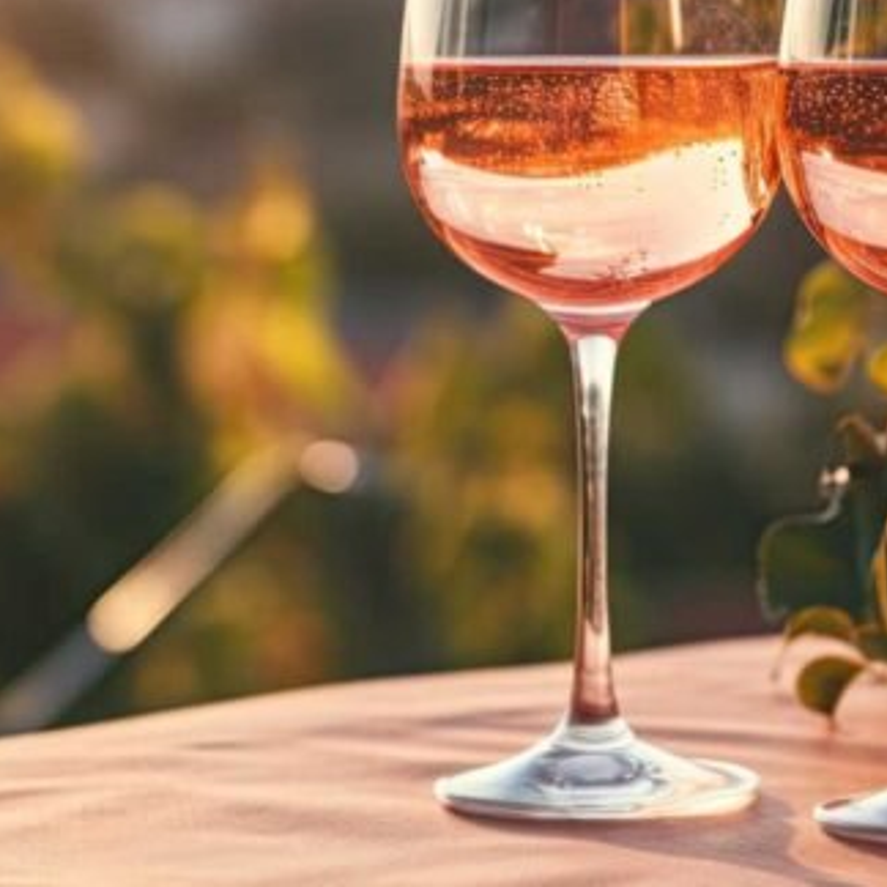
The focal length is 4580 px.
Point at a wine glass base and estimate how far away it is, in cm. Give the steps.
Position in the image: (598, 781)
Endpoints: (433, 784), (756, 781)
Apparent size = √((756 - 433)² + (784 - 781)²) = 323 px
True size ≈ 6.9 cm
Depth = focal length · true size / apparent size = 4580 · 6.9 / 323 = 97.8 cm
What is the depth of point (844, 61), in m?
0.940
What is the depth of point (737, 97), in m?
0.970
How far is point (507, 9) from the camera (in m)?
0.976
